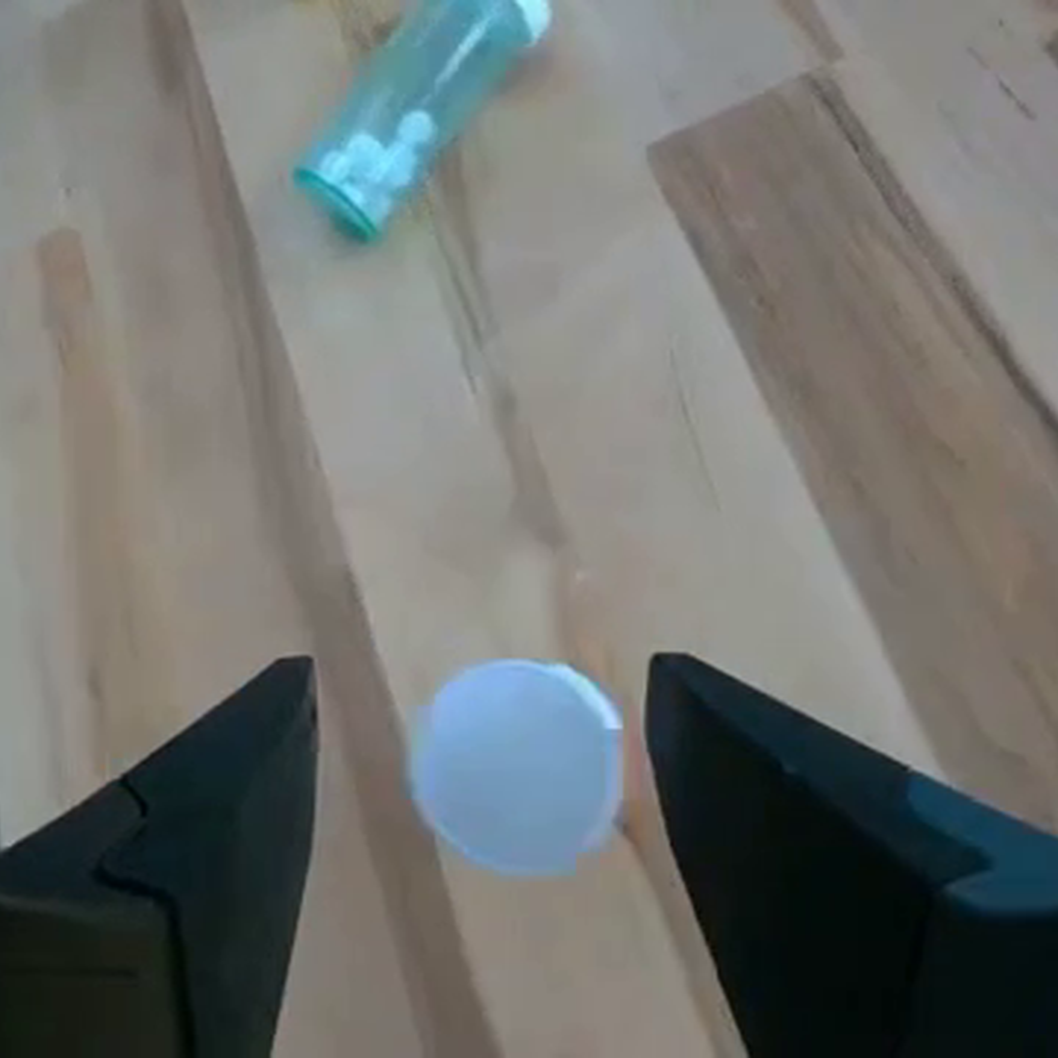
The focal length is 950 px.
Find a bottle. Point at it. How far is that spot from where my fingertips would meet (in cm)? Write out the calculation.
Where the fingertips would meet: pixel (500, 693), depth ≈ 10.9 cm
Bottle: pixel (430, 74), depth ≈ 20.7 cm
Ahead = object depth - fingertip depth = 20.7 - 10.9 = 9.8 cm
Right of the fingertips ≈ -0.6 cm
Down from the fingertips ≈ -11.8 cm
Total distance = sqrt(ahead^2 + right^2 + down^2) = sqrt(9.8^2 + (-0.6)^2 + (-11.8)^2) = 15.4 cm
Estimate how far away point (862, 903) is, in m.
0.07
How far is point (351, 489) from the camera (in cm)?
20.0
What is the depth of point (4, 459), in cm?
22.8
